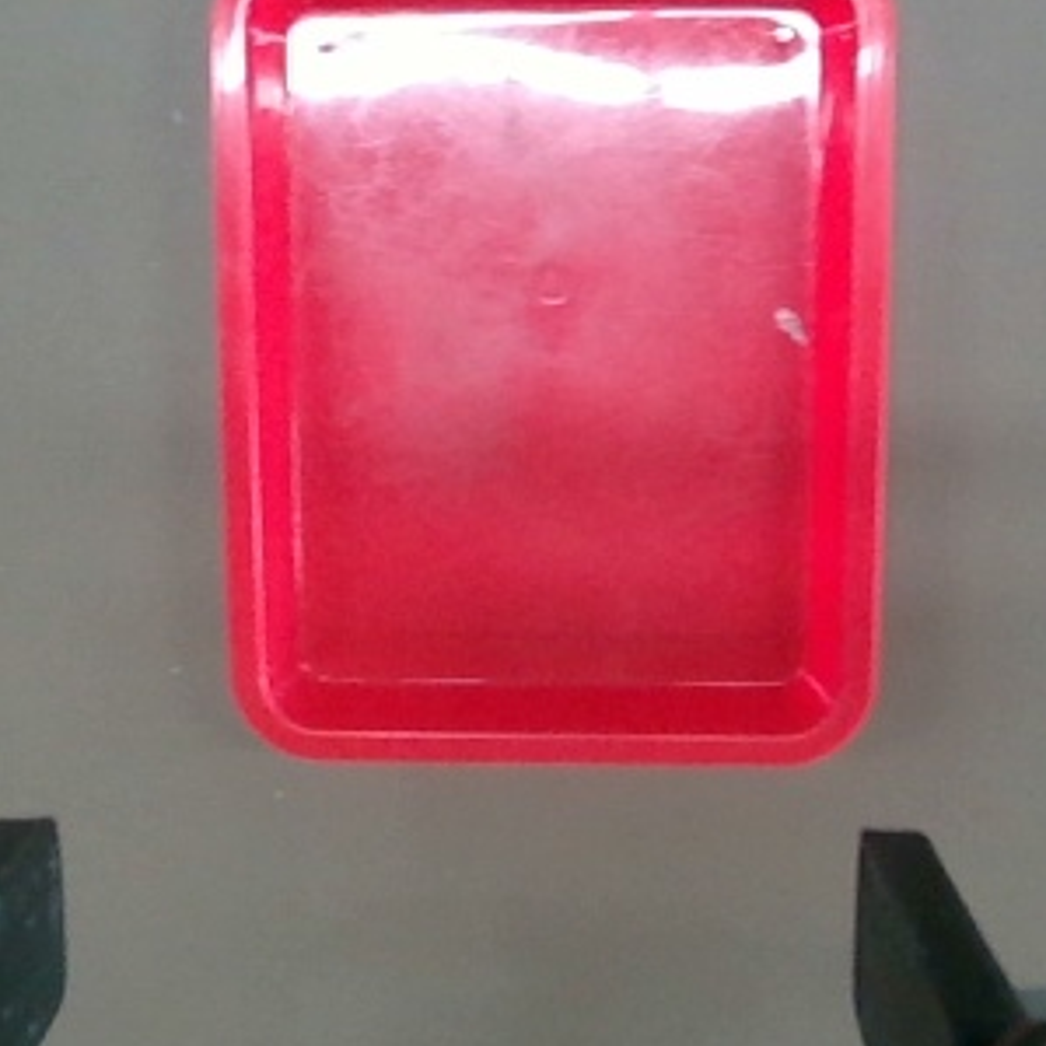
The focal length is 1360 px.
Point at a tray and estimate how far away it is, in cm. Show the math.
Pixel: (554, 400)
Opposite edges: (222, 349), (886, 349)
Size in the image = 886 - 222 = 664 px
True size: about 26.5 cm
Depth = focal length * true size / size in the image = 1360 * 26.5 / 664 = 54.3 cm
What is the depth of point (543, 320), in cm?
56.8
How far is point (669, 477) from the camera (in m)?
0.574
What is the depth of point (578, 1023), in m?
0.604
